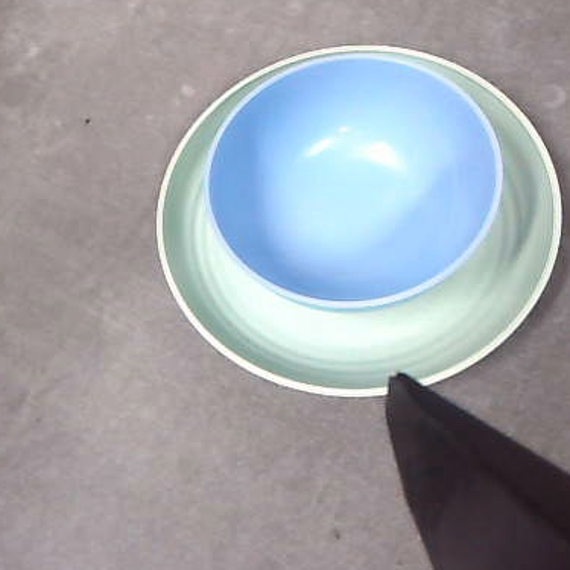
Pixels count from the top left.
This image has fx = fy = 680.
(1) After a 0.4 m push forward along its pointing axis, is the end effector still shy of the blue bowl at pixel (356,171)? Reply YES or NO.
Solution: NO
(2) Camera-to-green plate at pixel (430,335) range? No need to be exact. Reply in plain English.
Solution: 0.34 m.
(3) Looking at the gripper, is the blue bowl at pixel (356,171) off to its left or its right? Reply in plain English.
Solution: It's right for the blue bowl at pixel (356,171).
(4) gripper has to go right for the green plate at pixel (430,335)? Reply YES or NO.
Solution: YES
